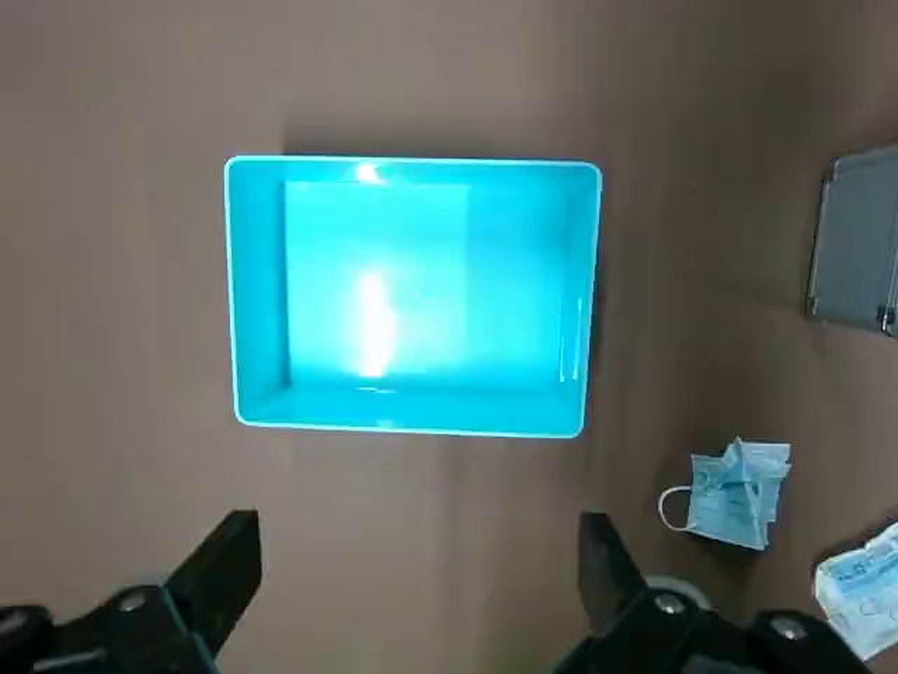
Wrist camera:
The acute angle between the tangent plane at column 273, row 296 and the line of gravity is 8 degrees.
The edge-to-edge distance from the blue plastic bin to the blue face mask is 158 millimeters.
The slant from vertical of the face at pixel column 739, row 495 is 75 degrees.
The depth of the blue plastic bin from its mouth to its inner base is 98 millimeters.
